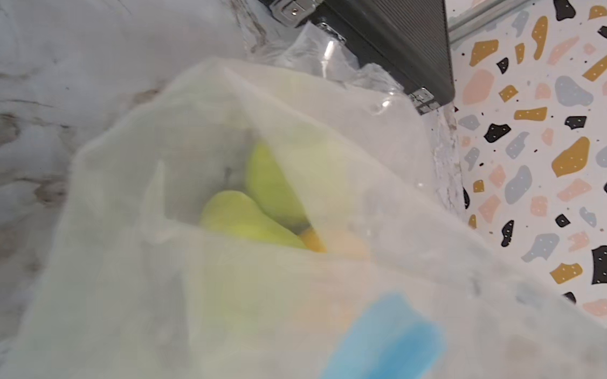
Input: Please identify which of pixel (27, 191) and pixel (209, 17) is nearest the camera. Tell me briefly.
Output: Pretty sure it's pixel (27, 191).
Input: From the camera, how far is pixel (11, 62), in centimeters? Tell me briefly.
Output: It's about 20.3 centimetres away.
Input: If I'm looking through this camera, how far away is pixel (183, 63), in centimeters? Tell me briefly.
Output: 27.1 centimetres or so.
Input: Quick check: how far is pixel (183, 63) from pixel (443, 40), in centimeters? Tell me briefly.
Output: I get 34.0 centimetres.
